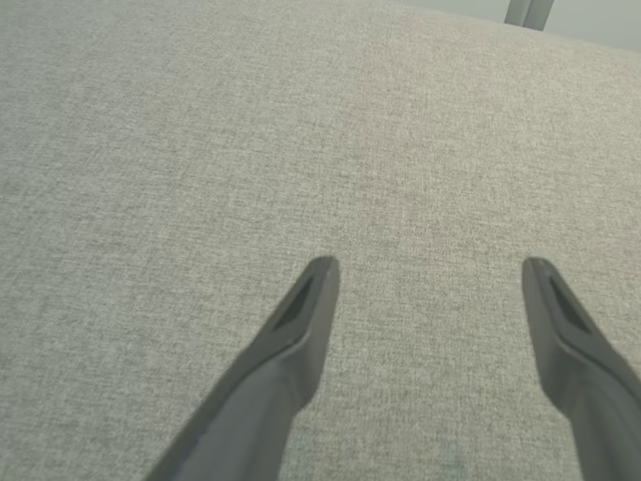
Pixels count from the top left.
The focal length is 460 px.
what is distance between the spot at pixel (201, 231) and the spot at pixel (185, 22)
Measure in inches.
7.7 inches.

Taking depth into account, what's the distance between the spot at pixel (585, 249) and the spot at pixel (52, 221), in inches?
8.8 inches.

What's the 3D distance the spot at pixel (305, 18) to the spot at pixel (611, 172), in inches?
9.5 inches.

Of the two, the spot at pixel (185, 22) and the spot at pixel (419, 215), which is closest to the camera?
The spot at pixel (419, 215).

